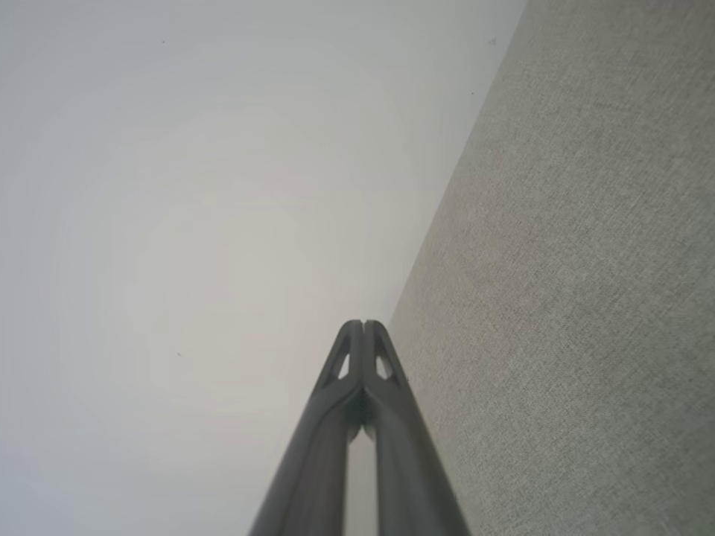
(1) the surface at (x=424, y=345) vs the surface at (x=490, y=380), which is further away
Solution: the surface at (x=424, y=345)
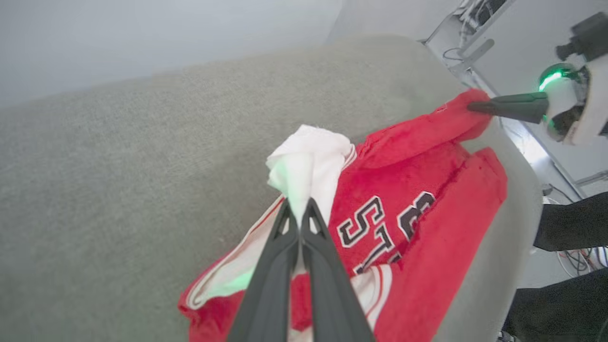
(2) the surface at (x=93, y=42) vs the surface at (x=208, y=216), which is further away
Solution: the surface at (x=93, y=42)
